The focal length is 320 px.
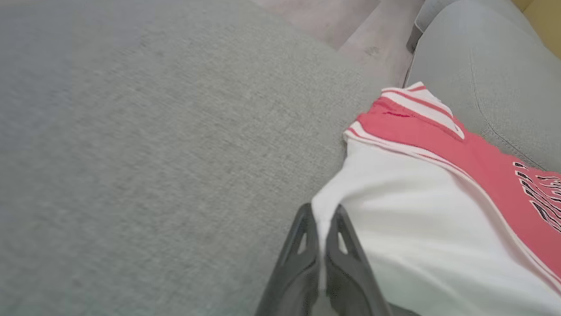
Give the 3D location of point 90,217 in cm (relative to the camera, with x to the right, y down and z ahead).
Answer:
(-6.1, 2.0, 10.9)

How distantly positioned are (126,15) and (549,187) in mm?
324

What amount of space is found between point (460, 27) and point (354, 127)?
2.843 ft

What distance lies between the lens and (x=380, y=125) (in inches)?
7.50

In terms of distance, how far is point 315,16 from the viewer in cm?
135.9

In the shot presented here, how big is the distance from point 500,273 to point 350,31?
56.79 inches

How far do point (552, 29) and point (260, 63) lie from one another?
1.994 metres

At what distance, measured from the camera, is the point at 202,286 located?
0.102 metres

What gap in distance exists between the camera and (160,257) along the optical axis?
105 mm

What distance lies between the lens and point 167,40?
200 mm

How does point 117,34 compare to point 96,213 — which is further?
point 117,34

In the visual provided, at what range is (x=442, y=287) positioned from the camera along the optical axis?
0.106 metres

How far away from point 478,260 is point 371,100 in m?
0.151

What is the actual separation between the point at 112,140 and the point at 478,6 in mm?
1323

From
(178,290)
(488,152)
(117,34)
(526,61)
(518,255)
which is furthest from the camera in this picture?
(526,61)

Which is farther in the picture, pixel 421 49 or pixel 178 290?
pixel 421 49

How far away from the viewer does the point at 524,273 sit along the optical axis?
0.380ft

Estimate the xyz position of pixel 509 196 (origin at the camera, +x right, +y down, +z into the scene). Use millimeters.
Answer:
(144, 24, 182)

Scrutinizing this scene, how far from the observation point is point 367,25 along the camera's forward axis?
1546mm

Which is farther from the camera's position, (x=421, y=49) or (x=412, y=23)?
(x=412, y=23)

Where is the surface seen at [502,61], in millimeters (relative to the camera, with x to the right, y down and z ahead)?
(455, -201, 617)

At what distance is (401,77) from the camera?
4.231ft

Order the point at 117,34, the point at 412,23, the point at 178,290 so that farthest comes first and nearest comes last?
the point at 412,23 → the point at 117,34 → the point at 178,290
